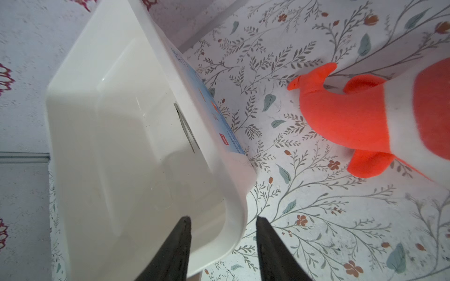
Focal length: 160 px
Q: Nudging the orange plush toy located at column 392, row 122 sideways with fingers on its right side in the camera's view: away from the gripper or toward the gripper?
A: toward the gripper
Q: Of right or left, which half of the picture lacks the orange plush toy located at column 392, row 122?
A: left
